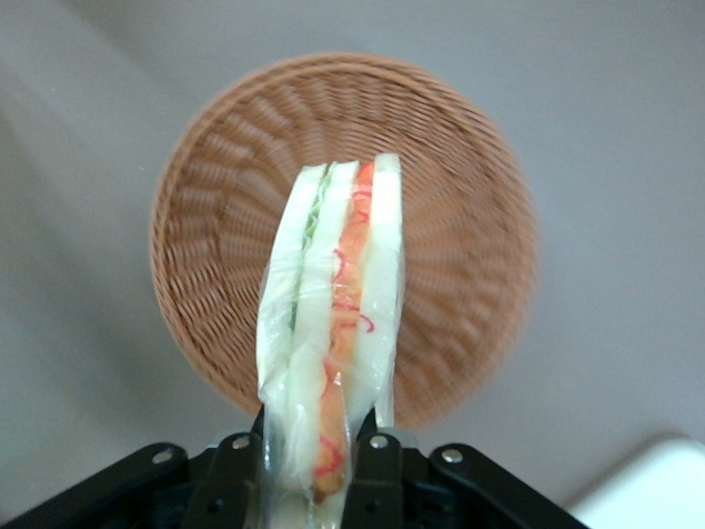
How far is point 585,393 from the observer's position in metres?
0.37

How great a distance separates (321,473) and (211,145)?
278 millimetres

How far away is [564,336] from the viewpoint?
0.37m

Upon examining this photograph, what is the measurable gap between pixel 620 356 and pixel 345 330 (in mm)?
324

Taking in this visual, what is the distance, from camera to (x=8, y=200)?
0.40 metres

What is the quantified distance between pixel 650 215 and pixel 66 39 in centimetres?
51.5

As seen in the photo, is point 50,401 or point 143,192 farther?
point 50,401

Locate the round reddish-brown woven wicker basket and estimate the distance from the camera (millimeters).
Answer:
[463,219], 347 millimeters

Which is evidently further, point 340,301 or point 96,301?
point 96,301

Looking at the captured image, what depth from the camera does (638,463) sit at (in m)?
0.38

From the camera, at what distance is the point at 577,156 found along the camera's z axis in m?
0.35

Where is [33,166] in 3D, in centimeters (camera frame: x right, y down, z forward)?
(-29.3, -9.0, 39.6)

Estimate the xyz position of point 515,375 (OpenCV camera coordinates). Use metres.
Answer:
(0.144, 0.097, 0.376)

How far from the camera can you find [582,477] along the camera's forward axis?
383mm

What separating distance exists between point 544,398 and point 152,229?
0.36 m

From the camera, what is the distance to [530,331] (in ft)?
1.21

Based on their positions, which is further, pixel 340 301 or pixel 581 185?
pixel 581 185

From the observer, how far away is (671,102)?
1.092 ft
